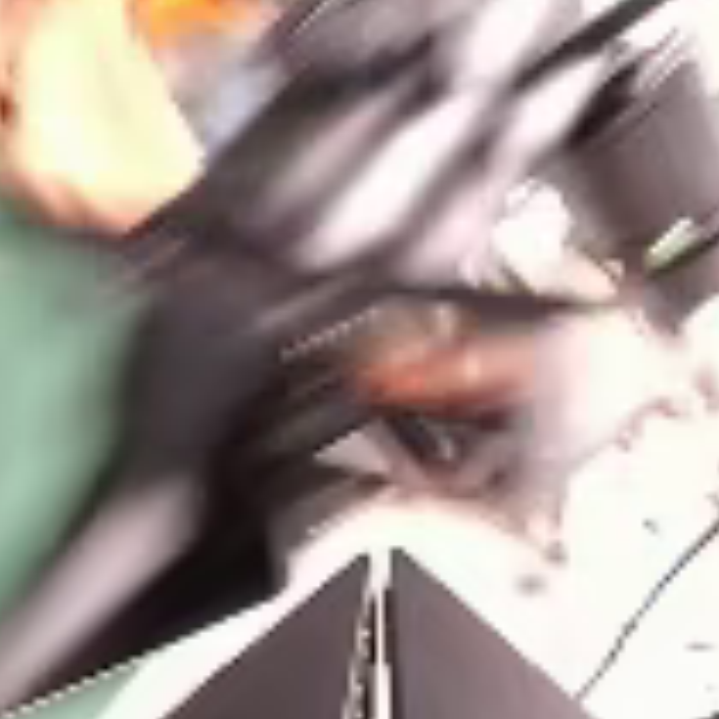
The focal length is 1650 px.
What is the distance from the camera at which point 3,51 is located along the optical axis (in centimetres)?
77.3

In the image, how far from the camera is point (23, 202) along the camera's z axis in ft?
2.467

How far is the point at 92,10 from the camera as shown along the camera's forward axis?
2.716 ft

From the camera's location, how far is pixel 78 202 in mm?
774

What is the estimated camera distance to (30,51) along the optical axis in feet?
2.539
